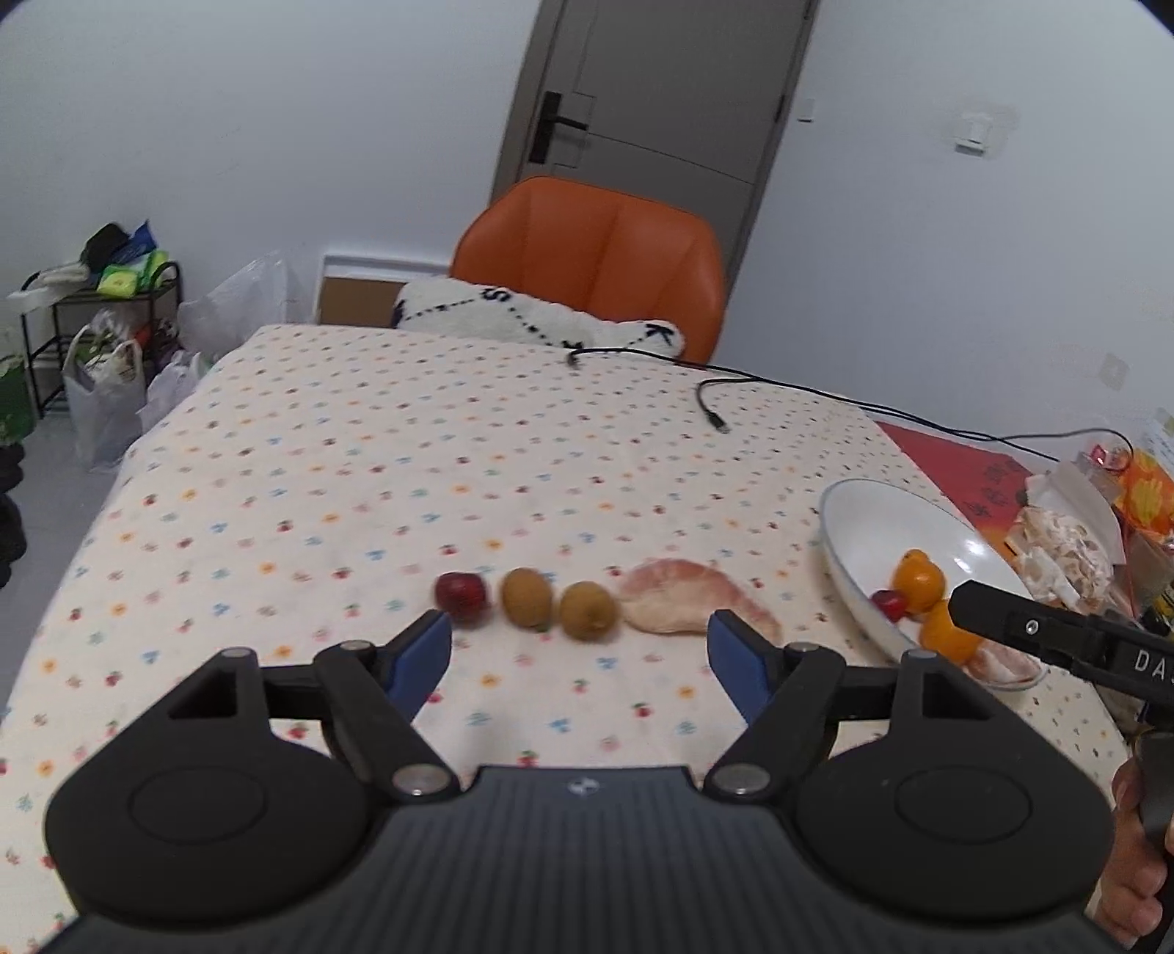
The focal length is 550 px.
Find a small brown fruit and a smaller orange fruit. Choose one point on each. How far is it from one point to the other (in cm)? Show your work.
Small brown fruit: pixel (588, 614), depth ≈ 23.3 cm
Smaller orange fruit: pixel (943, 637), depth ≈ 26.1 cm
Gap across the image ≈ 21.0 cm
Depth gap = 26.1 − 23.3 = 2.8 cm
Distance = √(gap across the image² + depth gap²) = √(21.0² + 2.8²) = 21.2 cm
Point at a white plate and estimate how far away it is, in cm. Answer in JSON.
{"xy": [870, 521], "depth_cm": 36.3}
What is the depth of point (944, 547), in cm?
36.0
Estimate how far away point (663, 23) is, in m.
1.18
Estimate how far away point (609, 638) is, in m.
0.25
